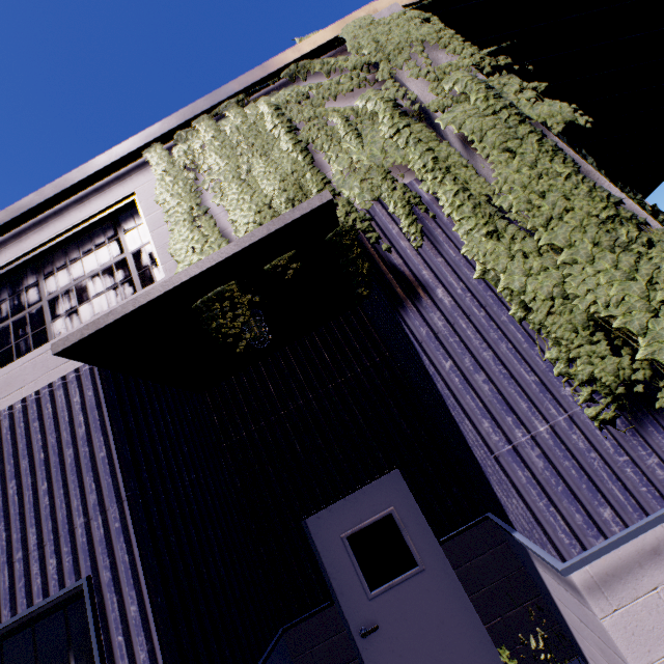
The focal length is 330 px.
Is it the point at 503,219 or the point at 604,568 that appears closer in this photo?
the point at 604,568

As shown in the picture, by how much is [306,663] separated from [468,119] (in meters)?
6.38

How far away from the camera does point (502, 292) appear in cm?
298

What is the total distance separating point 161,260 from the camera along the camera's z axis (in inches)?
153

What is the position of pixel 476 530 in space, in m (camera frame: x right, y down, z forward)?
(1.80, 2.47, 4.13)

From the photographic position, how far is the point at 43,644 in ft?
9.53

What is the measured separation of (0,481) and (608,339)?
5.81 meters

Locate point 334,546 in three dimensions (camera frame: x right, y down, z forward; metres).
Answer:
(0.04, 2.91, 4.51)

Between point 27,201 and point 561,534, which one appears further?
point 27,201

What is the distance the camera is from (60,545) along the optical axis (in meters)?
3.01

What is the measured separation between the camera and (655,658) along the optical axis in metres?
2.08

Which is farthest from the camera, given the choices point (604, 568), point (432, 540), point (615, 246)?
point (432, 540)

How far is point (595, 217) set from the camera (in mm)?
2771

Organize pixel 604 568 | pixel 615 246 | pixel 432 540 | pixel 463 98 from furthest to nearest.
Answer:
pixel 432 540, pixel 463 98, pixel 615 246, pixel 604 568

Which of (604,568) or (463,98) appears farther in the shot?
(463,98)

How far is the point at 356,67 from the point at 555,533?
17.6 ft

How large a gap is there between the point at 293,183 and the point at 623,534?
13.7 feet

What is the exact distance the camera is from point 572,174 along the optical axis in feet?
9.53

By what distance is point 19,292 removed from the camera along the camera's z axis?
4.35m

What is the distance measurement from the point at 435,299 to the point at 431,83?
2.51 metres

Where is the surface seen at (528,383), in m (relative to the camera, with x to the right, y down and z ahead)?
(1.62, 0.42, 2.73)

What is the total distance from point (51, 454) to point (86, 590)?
1318mm

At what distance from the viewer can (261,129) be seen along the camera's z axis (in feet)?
13.8
